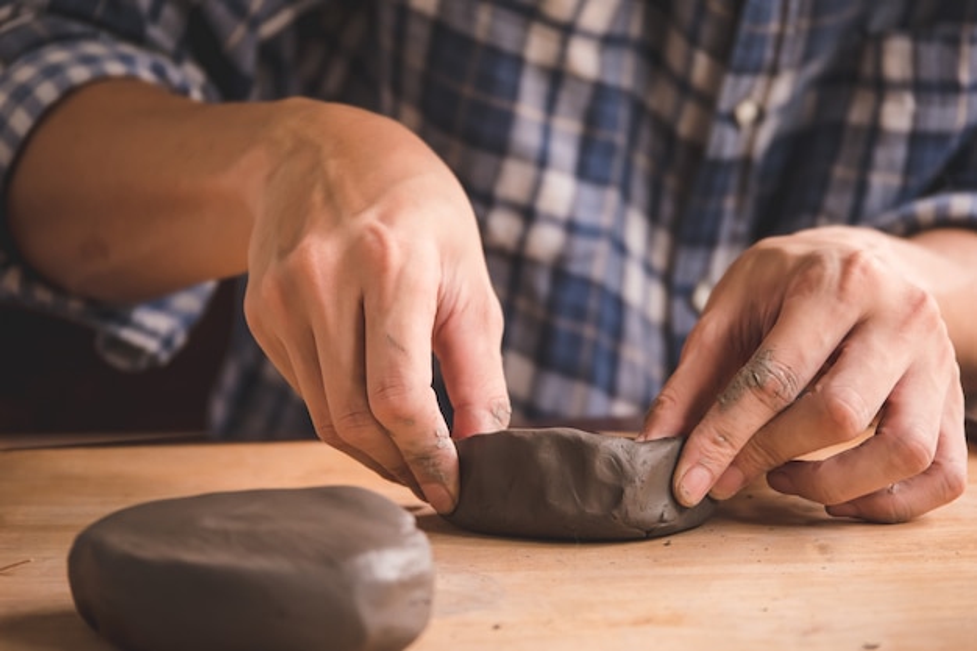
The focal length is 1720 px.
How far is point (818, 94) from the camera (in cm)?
89.4
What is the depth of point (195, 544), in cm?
51.5
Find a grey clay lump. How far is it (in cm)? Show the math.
Location: (570, 487)
Edge pixels: (461, 478), (710, 500)
Apparent span = √((710 − 461)² + (500 − 478)²) = 250 px
Real span ≈ 8.8 cm
Distance from the camera = focal length × real span ÷ apparent span = 1720 × 8.8 ÷ 250 = 60.5 cm
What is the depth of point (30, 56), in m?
0.81
